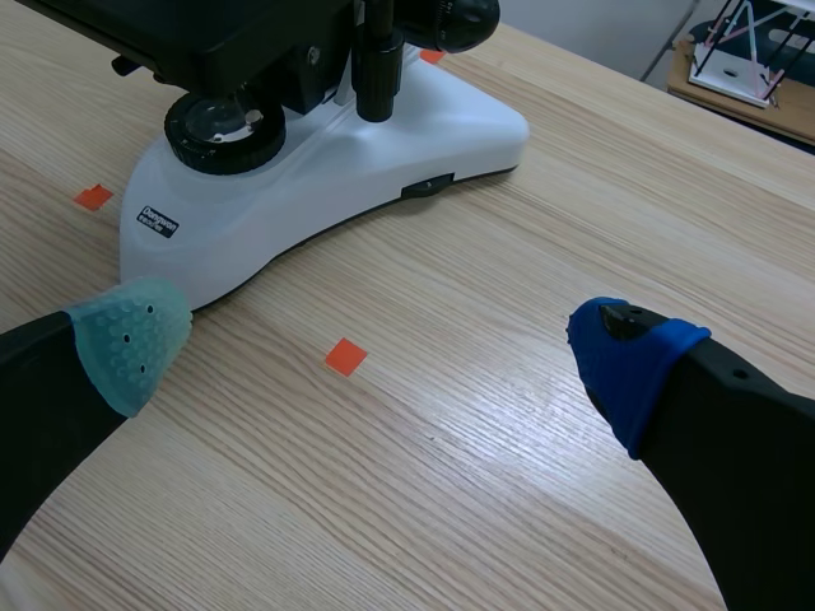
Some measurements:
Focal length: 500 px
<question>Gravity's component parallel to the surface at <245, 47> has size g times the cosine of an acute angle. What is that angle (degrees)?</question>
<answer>0°</answer>
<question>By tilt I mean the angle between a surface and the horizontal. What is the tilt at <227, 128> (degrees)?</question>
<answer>12°</answer>
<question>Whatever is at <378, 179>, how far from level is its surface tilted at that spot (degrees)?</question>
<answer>84°</answer>
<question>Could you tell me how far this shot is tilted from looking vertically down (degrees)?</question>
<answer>30°</answer>
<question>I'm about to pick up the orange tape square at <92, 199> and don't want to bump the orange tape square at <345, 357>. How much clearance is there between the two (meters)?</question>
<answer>0.195 m</answer>
